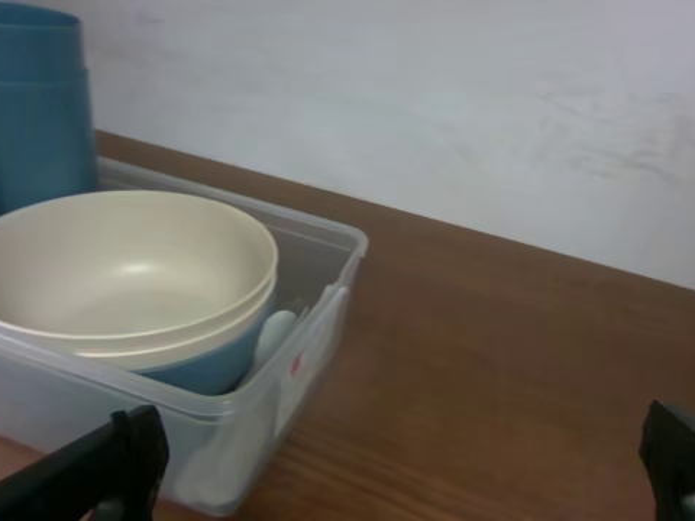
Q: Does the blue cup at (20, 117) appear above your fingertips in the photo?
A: Yes.
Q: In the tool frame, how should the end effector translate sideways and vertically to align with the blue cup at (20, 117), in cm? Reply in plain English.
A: You'd move 22.5cm left and 3.2cm up.
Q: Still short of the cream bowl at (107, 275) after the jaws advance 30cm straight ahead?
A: no
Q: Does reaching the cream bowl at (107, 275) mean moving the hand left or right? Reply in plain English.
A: Looks like left.
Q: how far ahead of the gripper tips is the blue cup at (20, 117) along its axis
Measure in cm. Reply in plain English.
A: 21.6cm or so.
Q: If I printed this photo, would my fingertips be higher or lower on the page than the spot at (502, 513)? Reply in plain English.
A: The fingertips are higher in the photo.
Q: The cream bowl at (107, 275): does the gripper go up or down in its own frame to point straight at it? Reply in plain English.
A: Move down.
